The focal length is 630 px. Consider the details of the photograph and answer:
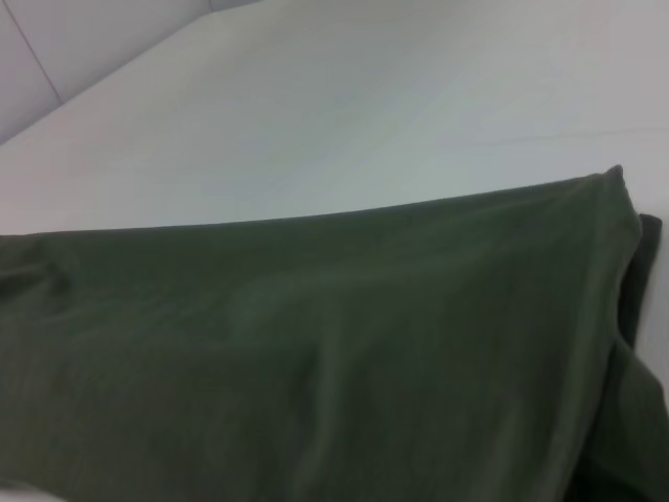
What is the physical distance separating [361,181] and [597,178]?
0.165 metres

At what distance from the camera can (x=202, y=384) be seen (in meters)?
0.316

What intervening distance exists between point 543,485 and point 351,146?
0.344 metres

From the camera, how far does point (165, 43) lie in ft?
3.641

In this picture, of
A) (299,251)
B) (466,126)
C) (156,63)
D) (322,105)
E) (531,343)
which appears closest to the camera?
(531,343)

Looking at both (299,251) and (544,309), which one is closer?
(544,309)

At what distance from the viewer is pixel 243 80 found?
781 mm

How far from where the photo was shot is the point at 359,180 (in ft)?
1.511

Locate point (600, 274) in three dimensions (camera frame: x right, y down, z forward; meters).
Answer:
(0.118, 0.010, 0.289)

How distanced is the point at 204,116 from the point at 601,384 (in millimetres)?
564

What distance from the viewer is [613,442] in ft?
0.735

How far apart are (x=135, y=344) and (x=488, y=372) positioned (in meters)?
0.204

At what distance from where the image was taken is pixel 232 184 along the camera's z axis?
530 mm

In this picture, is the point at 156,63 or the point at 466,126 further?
the point at 156,63

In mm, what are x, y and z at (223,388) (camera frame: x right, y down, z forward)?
(-57, 66, 308)

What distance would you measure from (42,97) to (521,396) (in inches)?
36.63

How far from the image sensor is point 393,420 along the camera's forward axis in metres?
0.259

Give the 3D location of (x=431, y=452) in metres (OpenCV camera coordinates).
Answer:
(0.035, 0.076, 0.243)

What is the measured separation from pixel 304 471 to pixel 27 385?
20.1 centimetres

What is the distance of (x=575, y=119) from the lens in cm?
43.1

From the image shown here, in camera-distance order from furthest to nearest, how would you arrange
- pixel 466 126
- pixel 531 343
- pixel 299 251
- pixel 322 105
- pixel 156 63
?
pixel 156 63
pixel 322 105
pixel 466 126
pixel 299 251
pixel 531 343

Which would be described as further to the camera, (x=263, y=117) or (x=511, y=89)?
(x=263, y=117)

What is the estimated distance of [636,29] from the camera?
523 millimetres
